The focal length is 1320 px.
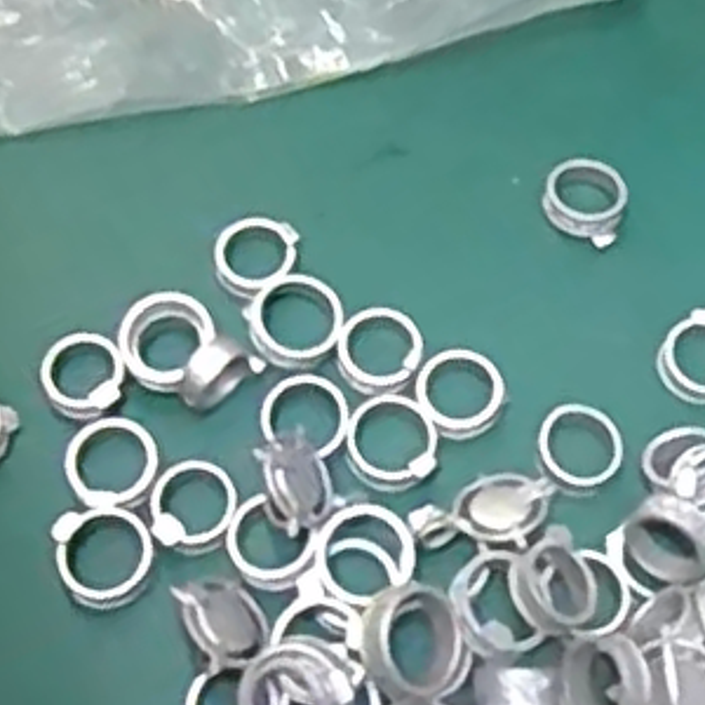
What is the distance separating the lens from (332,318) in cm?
40.5

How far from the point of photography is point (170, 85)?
1.436 ft

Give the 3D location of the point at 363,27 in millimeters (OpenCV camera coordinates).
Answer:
(4, -113, 447)

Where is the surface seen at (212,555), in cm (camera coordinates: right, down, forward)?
(-3.8, 5.5, 37.5)

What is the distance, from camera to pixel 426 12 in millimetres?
445

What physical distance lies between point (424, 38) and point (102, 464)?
0.583ft

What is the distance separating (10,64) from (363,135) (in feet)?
0.397

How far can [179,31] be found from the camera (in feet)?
1.472

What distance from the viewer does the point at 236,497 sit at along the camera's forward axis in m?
0.378

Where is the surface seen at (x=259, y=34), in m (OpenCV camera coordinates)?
(-0.033, -0.111, 0.451)

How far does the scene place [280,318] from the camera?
1.338ft

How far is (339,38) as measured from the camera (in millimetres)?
446

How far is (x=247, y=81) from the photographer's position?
0.444 meters

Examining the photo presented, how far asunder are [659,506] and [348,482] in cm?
8.7

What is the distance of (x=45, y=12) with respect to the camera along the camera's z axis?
44.7 cm
